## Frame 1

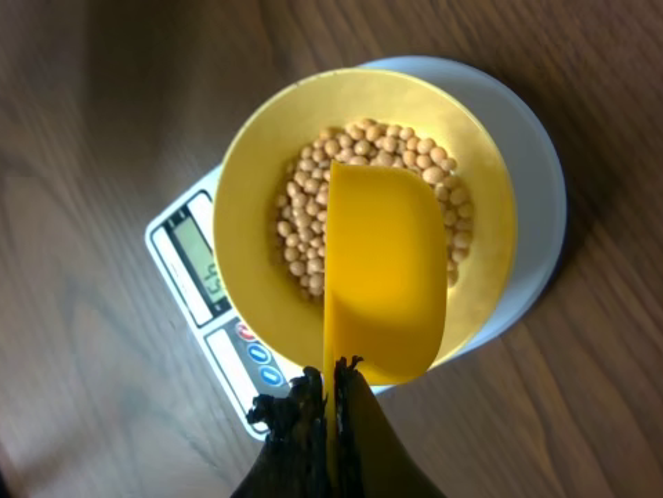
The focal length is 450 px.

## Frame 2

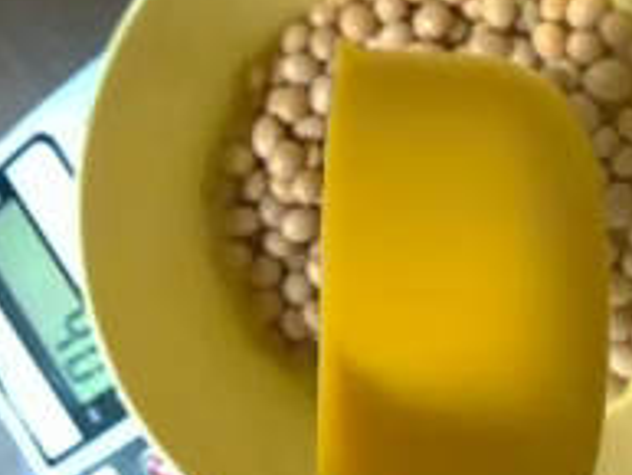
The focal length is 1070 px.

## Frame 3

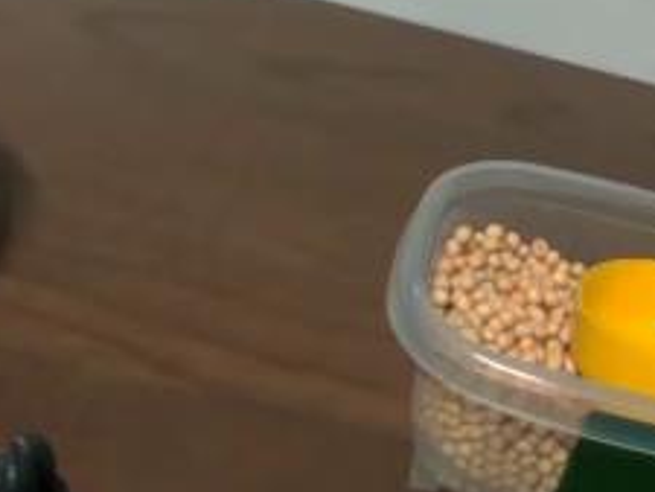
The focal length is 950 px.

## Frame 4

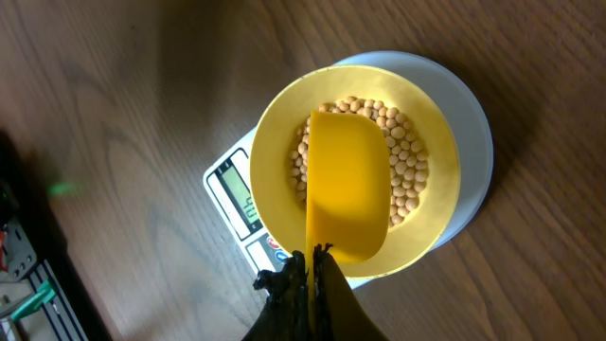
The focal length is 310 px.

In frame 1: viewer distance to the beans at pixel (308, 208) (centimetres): 20.3
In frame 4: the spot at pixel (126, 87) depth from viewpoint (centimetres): 33.3
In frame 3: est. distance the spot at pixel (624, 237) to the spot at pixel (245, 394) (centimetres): 14.3
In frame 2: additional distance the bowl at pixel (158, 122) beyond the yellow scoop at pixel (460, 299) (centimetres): 7.7
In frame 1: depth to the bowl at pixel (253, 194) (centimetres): 19.8
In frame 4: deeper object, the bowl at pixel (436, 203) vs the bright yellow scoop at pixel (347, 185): bowl
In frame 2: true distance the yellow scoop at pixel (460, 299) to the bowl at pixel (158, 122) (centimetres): 9.2
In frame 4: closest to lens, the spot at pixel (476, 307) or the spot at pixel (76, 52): spot at pixel (476, 307)
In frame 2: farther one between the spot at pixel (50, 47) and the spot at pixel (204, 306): spot at pixel (50, 47)
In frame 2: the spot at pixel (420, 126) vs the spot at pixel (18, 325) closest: spot at pixel (420, 126)
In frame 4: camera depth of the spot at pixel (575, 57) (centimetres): 19.4
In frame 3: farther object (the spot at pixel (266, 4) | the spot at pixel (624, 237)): spot at pixel (266, 4)
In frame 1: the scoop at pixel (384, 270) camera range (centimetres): 11.2
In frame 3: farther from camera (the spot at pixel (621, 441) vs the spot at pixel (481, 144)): spot at pixel (481, 144)
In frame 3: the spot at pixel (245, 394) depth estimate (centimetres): 33.3
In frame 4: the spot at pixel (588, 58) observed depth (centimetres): 19.1
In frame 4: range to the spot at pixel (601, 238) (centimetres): 19.6
